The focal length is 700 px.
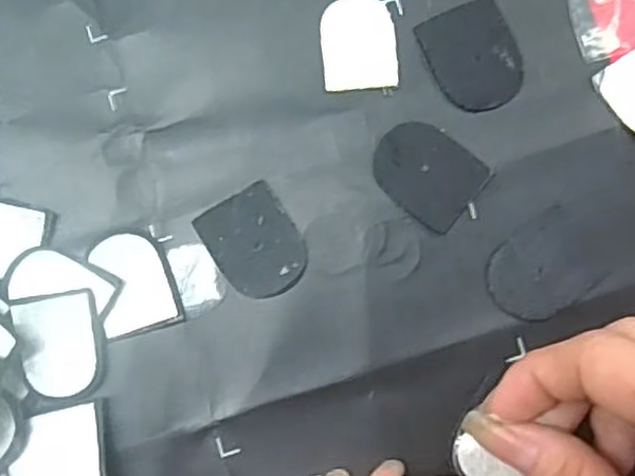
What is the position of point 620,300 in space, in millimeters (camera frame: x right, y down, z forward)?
(95, 20, 231)

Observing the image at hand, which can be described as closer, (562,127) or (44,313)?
(44,313)

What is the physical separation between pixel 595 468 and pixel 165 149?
0.158m

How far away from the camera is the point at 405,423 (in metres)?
0.223

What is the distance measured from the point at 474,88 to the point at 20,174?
0.151 m

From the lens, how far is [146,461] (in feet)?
0.709

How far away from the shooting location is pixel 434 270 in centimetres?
22.9

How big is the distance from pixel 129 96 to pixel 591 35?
15.3 centimetres

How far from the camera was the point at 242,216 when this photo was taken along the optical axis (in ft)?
0.739

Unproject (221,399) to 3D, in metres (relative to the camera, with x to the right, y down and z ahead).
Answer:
(-0.031, 0.051, 0.221)

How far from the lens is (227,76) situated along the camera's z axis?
0.755 ft

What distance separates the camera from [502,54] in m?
0.235

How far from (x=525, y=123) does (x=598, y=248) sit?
0.046m

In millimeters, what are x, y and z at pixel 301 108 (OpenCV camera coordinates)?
(-6, -42, 231)

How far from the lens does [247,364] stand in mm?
222

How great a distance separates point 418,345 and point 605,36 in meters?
0.119

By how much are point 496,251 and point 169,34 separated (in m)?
0.128

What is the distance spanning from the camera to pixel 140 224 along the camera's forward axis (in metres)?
0.224

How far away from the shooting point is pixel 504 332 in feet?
0.749
